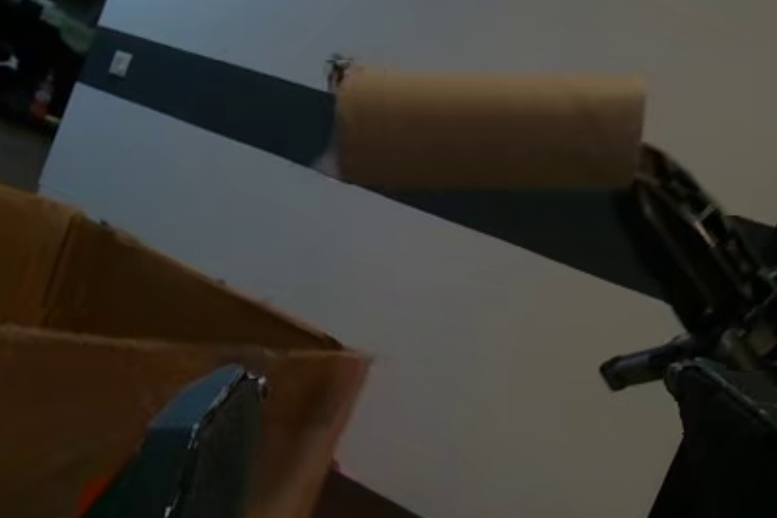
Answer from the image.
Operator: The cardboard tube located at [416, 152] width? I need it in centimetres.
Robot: The cardboard tube located at [416, 152]: about 4 cm.
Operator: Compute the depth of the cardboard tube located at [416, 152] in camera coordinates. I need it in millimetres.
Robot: Approximately 259 mm.
